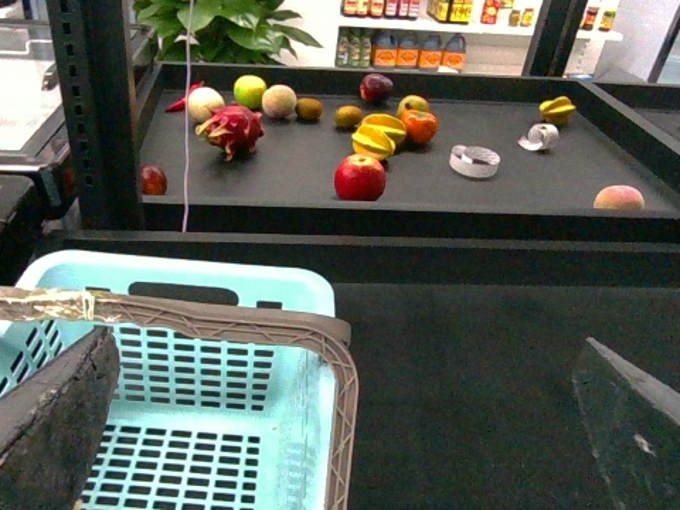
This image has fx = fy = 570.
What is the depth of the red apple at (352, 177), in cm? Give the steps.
Real size ≈ 9.1 cm
Endpoints: (335, 177), (384, 177)
Size in the image = 384 - 335 = 49 px
Distance = focal length × real size / size in the image = 570 × 9.1 / 49 = 105.9 cm
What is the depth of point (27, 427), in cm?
7.2
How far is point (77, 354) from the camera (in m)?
0.09
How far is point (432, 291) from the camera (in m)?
0.86
